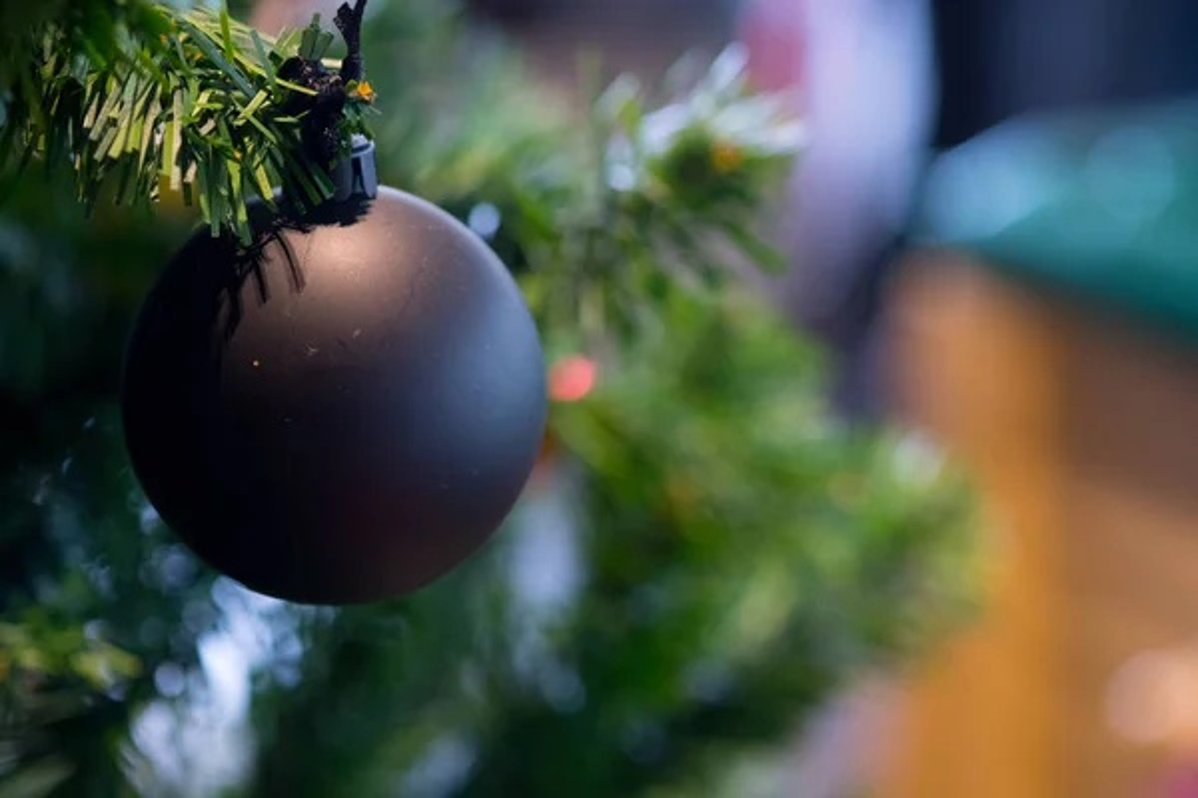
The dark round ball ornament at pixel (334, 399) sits 0.276 m from the camera.
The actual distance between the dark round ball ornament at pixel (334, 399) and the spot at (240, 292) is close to 0.023 m.
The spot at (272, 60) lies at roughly 0.286 m from the camera.
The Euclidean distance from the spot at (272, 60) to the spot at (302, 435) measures 0.060 m.
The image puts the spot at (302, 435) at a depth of 0.276 m.
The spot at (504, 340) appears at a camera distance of 0.294 m.
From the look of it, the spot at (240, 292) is 0.282 m from the camera.
